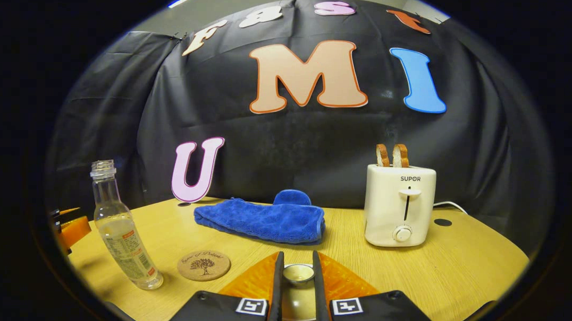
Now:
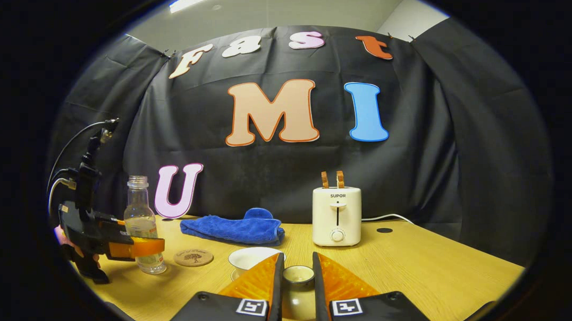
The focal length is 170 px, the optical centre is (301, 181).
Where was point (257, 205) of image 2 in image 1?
[290, 184]
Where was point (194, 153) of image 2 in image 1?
[214, 125]
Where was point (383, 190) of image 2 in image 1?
[443, 173]
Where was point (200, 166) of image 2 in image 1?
[221, 140]
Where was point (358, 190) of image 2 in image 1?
[432, 172]
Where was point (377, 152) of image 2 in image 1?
[435, 126]
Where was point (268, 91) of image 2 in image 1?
[299, 52]
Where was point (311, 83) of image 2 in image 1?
[351, 44]
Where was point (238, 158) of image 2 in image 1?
[267, 128]
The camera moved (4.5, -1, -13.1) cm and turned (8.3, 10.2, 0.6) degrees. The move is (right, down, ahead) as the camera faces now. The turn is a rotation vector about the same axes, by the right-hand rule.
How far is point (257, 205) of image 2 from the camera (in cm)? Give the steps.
In image 1: (290, 184)
Lens distortion: small
Corrected for the turn = (290, 184) rotated by (-8.3, -10.2, -0.6) degrees = (259, 210)
Shift in y = 210 - 205 = 5 px, too small to triangulate
Estimated depth ≈ 68.3 cm
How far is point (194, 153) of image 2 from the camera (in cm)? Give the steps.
In image 1: (214, 125)
Lens distortion: too large to triangulate
Estimated depth ≈ 67.3 cm
